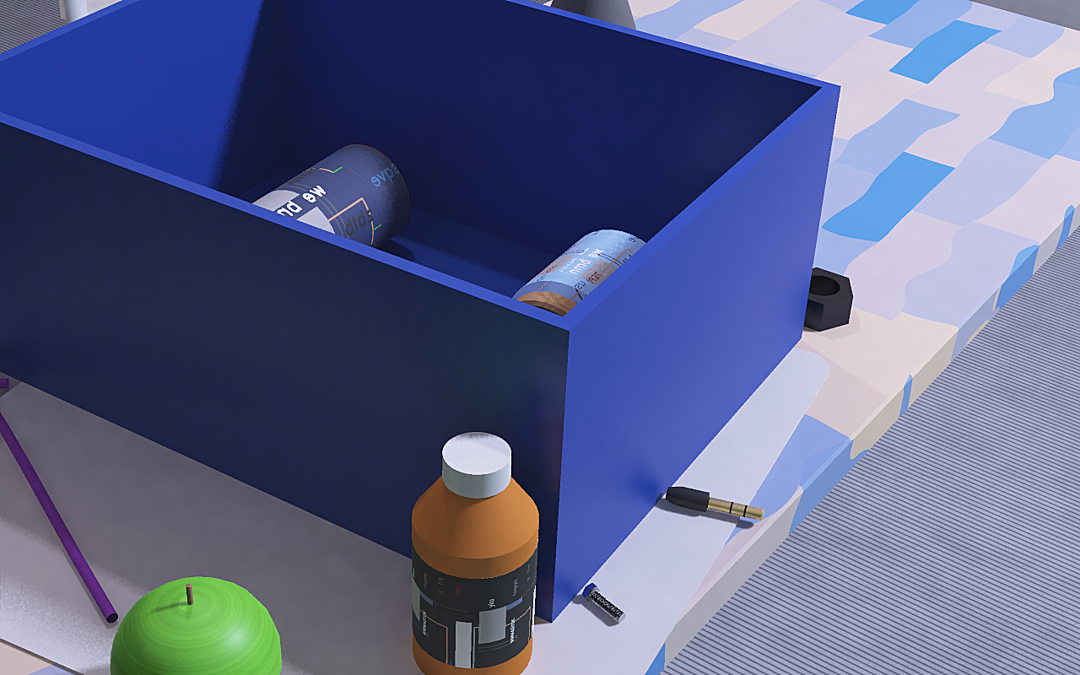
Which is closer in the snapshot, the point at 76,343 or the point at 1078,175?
the point at 76,343

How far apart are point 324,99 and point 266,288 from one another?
1.169ft

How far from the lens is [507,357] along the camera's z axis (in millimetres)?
717

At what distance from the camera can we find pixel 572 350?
0.699 meters

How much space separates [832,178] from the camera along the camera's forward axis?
3.872ft

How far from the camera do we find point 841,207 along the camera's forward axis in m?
1.145

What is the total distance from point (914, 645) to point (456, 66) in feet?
4.140

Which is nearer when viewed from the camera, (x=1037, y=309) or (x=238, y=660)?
(x=238, y=660)

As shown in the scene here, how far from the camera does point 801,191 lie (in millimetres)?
906

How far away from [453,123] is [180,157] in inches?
7.00

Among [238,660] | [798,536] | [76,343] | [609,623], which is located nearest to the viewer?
[238,660]

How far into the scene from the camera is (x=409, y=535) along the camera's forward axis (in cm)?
81.1

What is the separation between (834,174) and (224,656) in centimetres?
66.5

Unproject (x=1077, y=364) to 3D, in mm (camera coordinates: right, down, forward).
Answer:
(855, 42, 2577)

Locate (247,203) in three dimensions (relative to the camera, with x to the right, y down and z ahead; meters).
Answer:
(-0.139, -0.063, 0.769)

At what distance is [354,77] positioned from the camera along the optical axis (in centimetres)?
108.4

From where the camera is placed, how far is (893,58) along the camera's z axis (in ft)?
4.471
